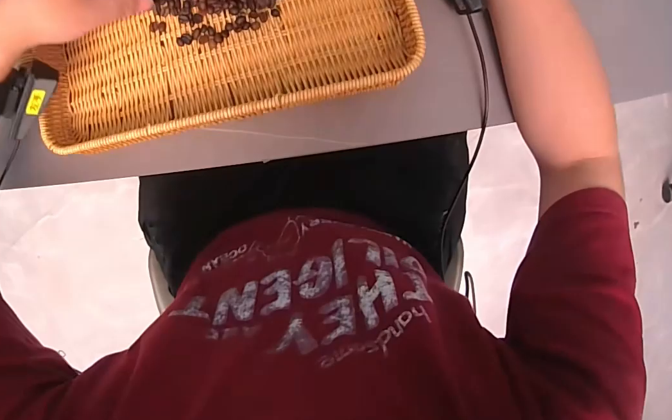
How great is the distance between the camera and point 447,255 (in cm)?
56.6

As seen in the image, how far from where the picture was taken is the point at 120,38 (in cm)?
30.9

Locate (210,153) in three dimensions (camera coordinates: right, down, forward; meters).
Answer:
(-0.112, -0.051, 0.340)

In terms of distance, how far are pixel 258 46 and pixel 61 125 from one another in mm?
213

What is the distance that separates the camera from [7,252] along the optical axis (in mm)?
1019

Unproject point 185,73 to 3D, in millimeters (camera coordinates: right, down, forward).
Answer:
(-132, -121, 318)

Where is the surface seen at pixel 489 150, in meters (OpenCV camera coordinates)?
(0.411, -0.132, 0.978)

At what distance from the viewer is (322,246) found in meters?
0.383

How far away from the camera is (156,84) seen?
12.62 inches

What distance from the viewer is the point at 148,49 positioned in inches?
12.31

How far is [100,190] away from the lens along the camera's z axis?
1.147 m

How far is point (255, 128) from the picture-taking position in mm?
332

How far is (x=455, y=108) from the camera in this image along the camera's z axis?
1.093 ft
